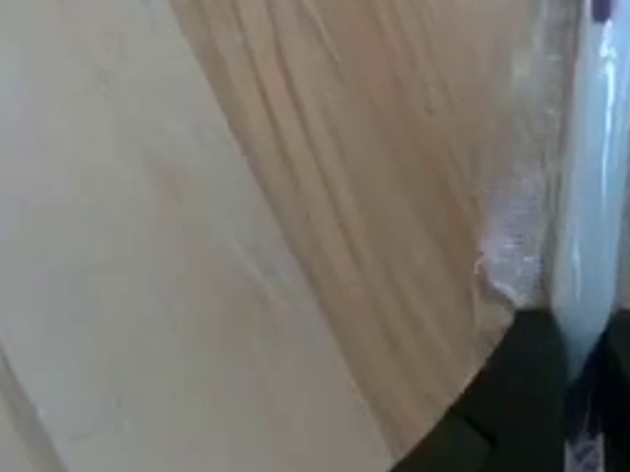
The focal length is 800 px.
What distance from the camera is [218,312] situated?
0.383 ft

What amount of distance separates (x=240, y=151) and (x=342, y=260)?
0.020m

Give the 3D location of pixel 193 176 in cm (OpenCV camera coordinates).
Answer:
(-1.6, -0.8, 11.5)

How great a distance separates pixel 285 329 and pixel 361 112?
0.104 ft

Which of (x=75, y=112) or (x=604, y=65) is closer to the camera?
(x=604, y=65)

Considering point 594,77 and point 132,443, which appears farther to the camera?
point 132,443

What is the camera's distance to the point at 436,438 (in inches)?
2.73

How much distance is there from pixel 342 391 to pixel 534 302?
0.097 feet

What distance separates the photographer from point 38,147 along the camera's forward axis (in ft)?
0.395

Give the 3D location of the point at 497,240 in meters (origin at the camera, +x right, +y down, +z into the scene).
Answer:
(0.025, 0.001, 0.106)

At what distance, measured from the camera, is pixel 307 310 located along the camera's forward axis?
114mm

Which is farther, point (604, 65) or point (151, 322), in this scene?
point (151, 322)

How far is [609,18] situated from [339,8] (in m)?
0.036

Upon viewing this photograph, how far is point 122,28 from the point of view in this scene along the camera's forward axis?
11.5 cm

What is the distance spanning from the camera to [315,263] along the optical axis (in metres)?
0.112

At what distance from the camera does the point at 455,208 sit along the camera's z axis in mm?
107

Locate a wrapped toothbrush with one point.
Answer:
(609,82)

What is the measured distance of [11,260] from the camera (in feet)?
0.405
